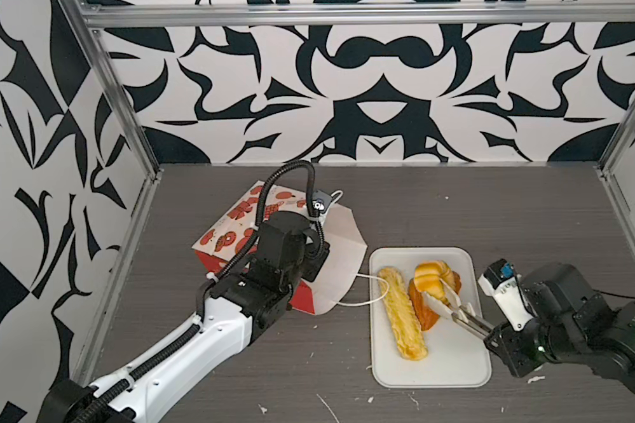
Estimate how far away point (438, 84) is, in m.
1.101
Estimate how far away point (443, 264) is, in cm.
89.9
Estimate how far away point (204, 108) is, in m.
1.147
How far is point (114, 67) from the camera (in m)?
1.051
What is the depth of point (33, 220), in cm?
84.6
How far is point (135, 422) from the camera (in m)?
0.424
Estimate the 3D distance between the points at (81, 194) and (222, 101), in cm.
36.7
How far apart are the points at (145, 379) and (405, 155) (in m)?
0.918
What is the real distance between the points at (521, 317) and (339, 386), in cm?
38.4
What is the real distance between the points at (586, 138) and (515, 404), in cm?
70.1
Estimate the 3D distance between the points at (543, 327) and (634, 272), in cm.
58.6
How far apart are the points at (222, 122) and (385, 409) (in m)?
0.755
